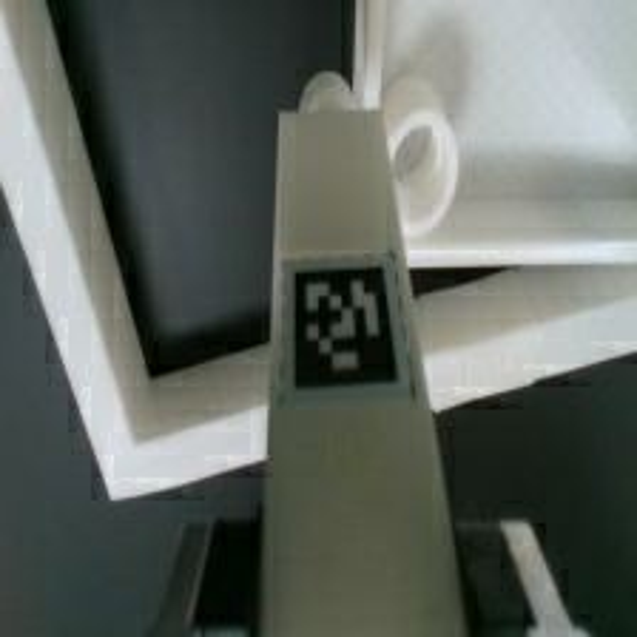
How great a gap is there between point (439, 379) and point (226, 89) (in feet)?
0.43

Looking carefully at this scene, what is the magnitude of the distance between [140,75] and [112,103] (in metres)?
0.02

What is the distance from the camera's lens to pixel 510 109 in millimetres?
213

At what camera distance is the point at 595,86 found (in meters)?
0.21

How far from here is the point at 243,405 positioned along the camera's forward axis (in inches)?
9.07

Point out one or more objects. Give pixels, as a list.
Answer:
- held leg (348,371)

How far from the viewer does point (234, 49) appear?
19.7 cm

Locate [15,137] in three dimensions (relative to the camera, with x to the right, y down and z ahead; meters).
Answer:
(-0.118, -0.038, 0.172)

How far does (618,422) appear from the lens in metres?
0.29

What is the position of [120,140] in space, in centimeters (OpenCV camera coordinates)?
(-9.2, -4.4, 20.6)

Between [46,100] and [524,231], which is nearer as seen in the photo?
[46,100]

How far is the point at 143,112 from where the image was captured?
0.665ft

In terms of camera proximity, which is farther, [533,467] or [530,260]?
[533,467]

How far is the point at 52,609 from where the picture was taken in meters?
0.31

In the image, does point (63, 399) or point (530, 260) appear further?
point (63, 399)

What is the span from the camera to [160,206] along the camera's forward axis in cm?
21.8

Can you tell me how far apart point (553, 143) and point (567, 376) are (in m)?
0.09
